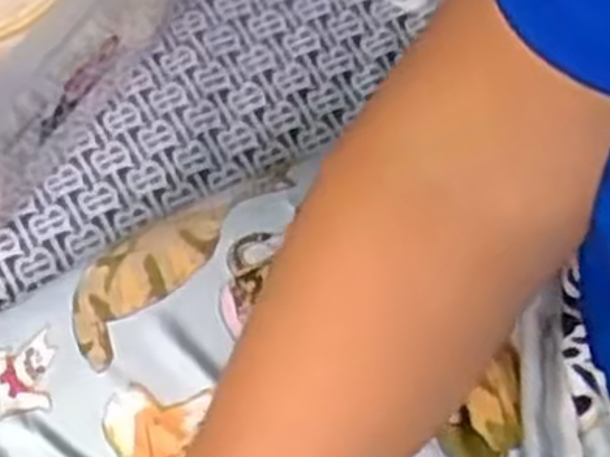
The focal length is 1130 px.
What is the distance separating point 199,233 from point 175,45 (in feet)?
0.563

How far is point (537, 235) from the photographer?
0.372 meters

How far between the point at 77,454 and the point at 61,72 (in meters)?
0.228

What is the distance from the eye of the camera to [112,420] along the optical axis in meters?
0.473

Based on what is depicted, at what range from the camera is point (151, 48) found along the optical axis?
24.64 inches

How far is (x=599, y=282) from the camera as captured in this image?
1.274 feet

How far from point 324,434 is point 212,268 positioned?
12.1 centimetres

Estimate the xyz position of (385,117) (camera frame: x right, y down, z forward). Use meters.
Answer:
(0.024, -0.035, 0.367)

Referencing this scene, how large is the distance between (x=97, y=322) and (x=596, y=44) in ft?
0.834

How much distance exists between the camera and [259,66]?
0.640 m

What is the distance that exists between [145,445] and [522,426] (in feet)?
0.502

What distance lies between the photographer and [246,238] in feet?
1.601

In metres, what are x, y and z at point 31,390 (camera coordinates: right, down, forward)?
(-0.118, 0.070, 0.476)

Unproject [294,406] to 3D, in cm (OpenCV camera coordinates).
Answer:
(-0.4, 6.0, 38.2)

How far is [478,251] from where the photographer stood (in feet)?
1.204

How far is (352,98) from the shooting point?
2.124 feet

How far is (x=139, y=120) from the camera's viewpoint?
61.3 centimetres
